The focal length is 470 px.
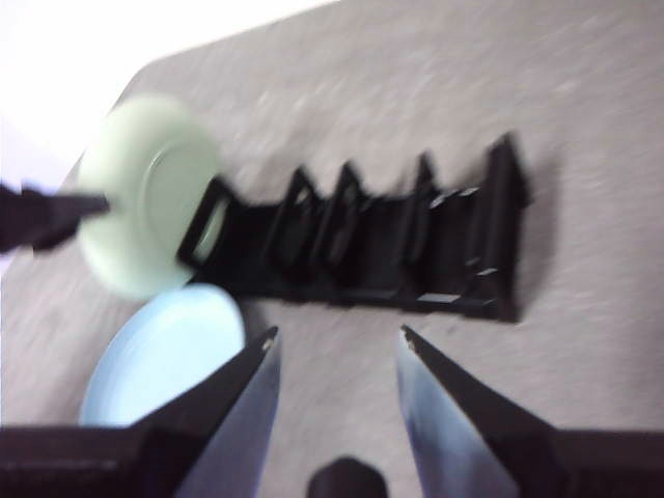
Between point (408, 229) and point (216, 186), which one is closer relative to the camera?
point (408, 229)

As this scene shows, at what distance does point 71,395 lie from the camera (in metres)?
0.542

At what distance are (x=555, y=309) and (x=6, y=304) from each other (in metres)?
0.780

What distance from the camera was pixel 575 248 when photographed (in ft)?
1.161

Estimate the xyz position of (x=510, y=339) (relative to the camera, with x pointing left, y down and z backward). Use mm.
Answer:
(-124, 67, -341)

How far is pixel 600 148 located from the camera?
15.22 inches

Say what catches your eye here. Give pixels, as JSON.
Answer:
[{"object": "rack", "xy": [394, 249]}]

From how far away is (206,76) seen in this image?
0.811m

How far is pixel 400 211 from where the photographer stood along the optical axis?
0.434 metres

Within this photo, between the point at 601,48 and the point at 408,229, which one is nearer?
the point at 408,229

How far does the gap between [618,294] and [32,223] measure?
409 millimetres

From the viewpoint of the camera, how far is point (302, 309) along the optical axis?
0.446m

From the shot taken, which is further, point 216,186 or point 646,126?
point 216,186

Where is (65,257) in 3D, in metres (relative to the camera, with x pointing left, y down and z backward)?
(0.420, 0.016, -0.720)

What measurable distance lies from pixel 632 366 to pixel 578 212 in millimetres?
125

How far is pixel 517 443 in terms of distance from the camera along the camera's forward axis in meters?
0.065

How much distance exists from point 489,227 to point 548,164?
0.137 meters

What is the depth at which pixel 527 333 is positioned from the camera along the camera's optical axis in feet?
1.110
